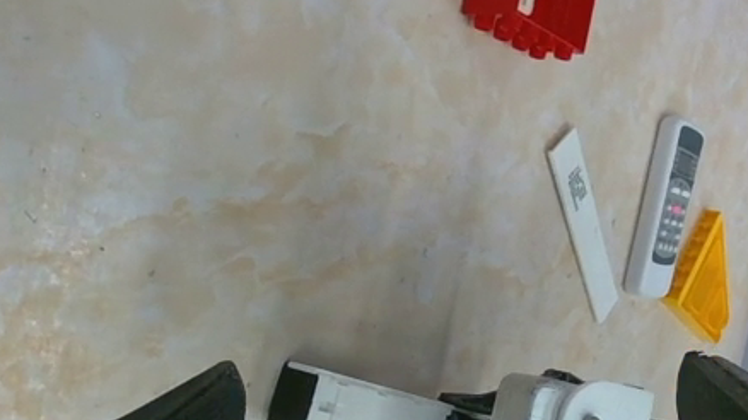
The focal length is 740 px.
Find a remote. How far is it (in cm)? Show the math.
Pixel: (678, 137)
Opposite edges: (645, 297), (684, 122)
Apparent size = sqrt((684 - 645)**2 + (297 - 122)**2) = 179 px
Physical size ~ 13.1 cm
Depth = focal length * physical size / apparent size = 740 * 13.1 / 179 = 54.2 cm
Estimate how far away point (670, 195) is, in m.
0.54
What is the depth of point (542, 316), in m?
0.47
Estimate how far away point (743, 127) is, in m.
0.67
